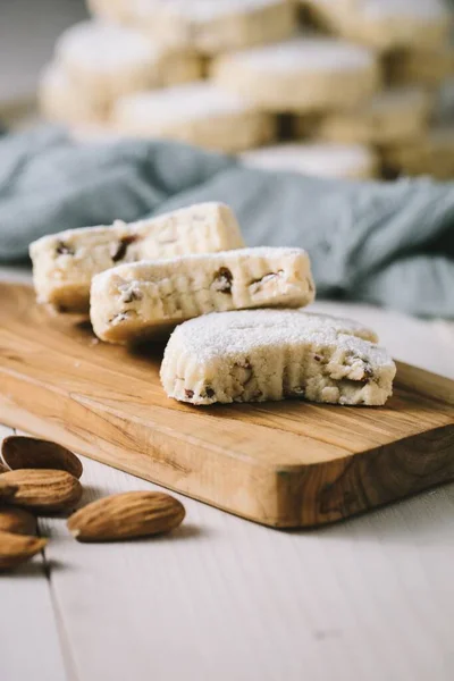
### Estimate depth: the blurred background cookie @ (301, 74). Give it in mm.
615

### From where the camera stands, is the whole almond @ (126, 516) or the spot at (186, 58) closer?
whole almond @ (126, 516)

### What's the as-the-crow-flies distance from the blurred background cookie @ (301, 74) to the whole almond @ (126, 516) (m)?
0.356

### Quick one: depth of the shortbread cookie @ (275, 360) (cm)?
31.8

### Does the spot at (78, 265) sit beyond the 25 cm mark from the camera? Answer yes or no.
yes

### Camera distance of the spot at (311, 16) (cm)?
66.7

